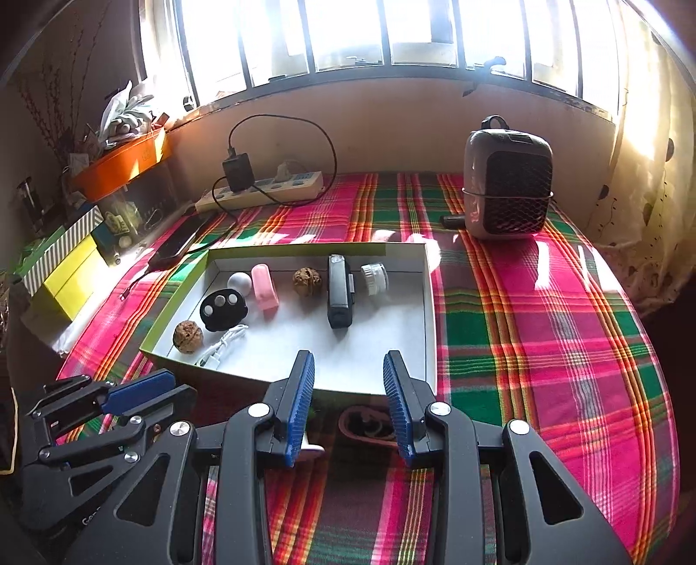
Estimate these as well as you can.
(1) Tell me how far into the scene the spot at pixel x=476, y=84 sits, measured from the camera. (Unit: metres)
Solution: Close to 0.33 metres.
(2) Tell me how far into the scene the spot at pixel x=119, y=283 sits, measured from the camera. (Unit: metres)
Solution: Close to 0.34 metres.
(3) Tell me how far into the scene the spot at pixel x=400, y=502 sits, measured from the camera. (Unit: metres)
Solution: Close to 0.12 metres.
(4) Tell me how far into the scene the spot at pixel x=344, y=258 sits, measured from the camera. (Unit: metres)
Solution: Close to 0.25 metres.
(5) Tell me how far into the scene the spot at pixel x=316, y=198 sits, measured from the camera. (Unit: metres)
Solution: Close to 0.41 metres.
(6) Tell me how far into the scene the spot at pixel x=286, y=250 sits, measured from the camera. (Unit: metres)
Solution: Close to 0.27 metres.
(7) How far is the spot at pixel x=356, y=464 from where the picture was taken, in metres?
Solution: The spot at pixel x=356, y=464 sits about 0.14 metres away.
